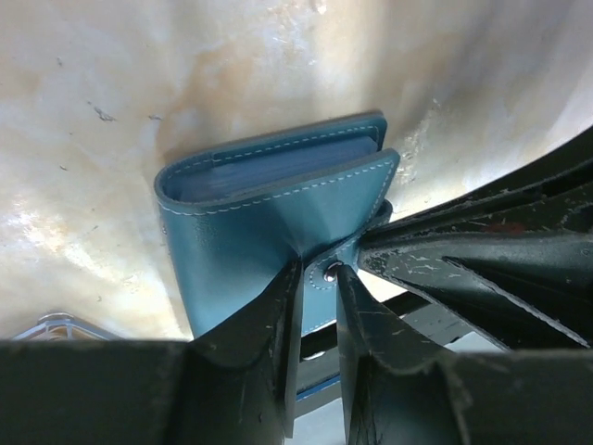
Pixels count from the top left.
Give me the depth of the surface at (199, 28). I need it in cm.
The surface at (199, 28) sits about 9.0 centimetres away.
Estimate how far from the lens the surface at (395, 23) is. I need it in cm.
I'd estimate 10.8 centimetres.
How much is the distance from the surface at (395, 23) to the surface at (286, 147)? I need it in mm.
46 millimetres or so.
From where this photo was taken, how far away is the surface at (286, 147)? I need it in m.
0.122 metres or so.
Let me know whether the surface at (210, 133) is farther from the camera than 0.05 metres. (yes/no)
yes
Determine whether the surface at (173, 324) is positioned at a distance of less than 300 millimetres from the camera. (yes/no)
yes
